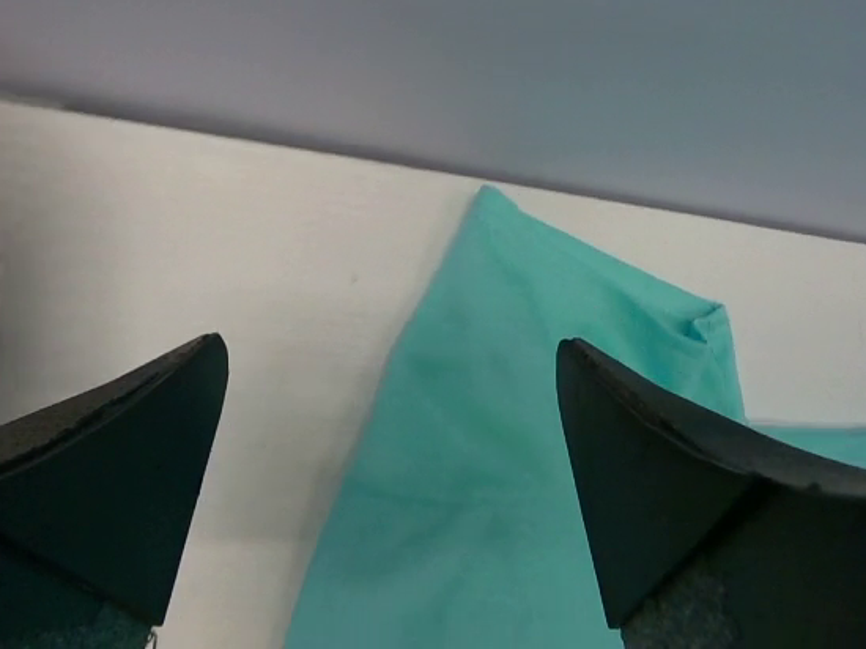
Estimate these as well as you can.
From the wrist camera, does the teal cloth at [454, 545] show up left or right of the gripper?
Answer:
right
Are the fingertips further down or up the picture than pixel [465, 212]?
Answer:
down
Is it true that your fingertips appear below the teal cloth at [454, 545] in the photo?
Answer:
no
